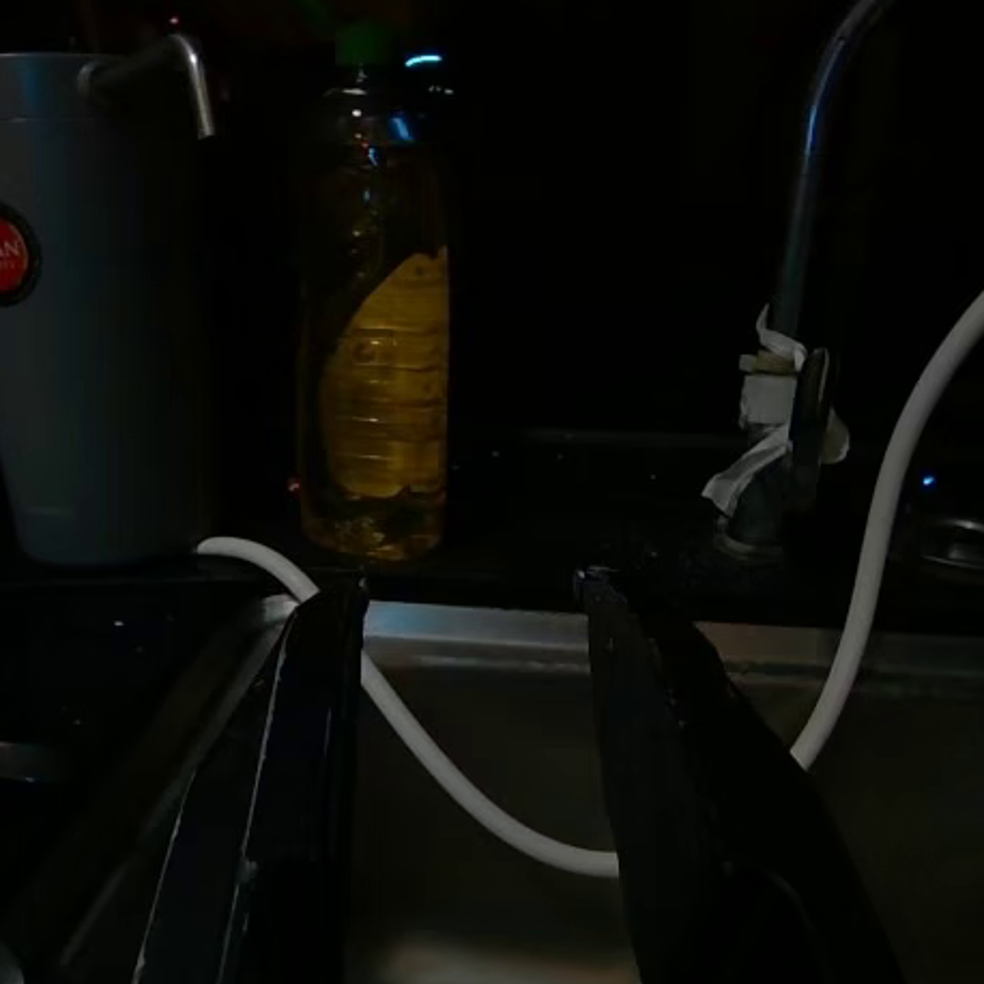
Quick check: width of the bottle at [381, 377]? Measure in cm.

approx. 7.9 cm

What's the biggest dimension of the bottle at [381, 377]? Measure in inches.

approx. 9.3 in

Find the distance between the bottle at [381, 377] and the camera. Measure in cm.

approx. 45.0 cm

